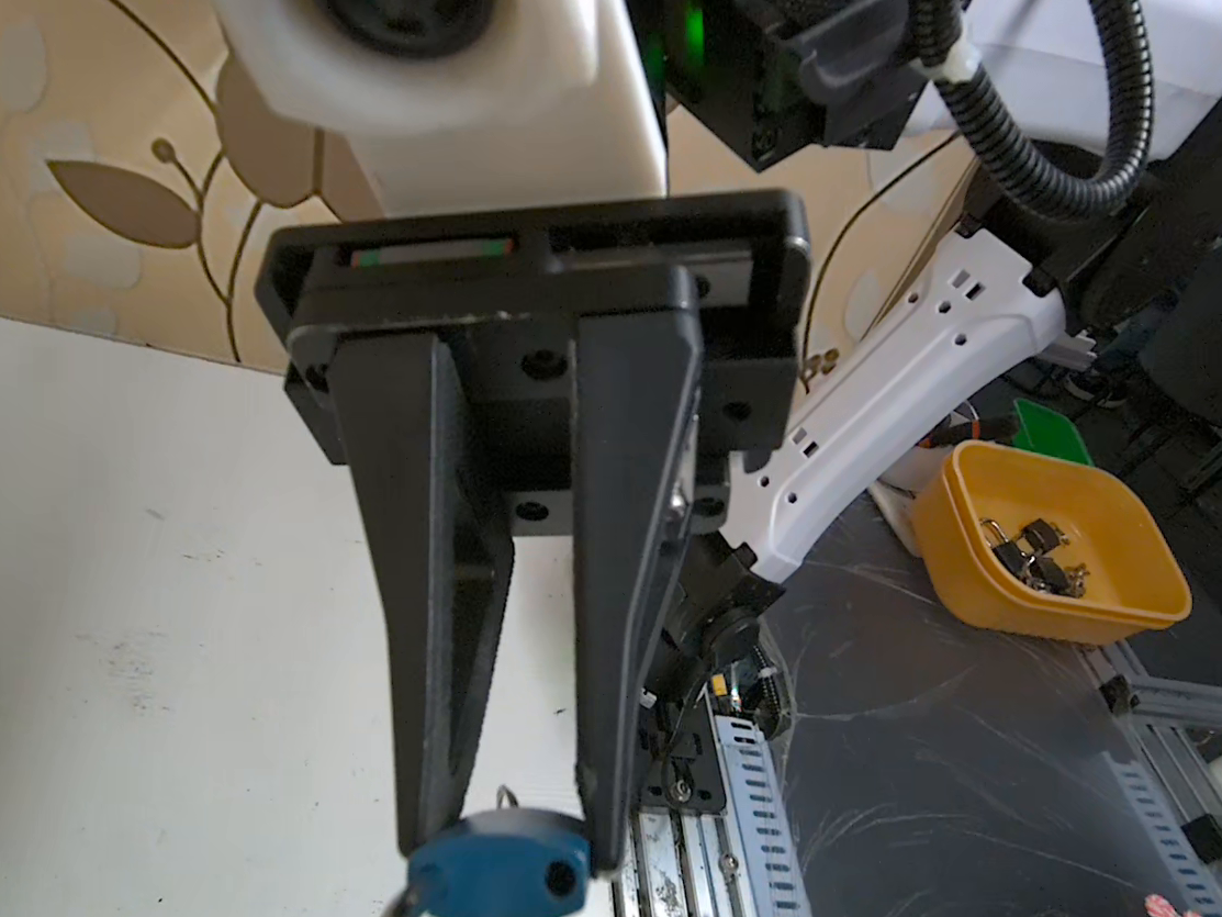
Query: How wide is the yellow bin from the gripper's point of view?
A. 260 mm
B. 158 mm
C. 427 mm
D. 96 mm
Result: A
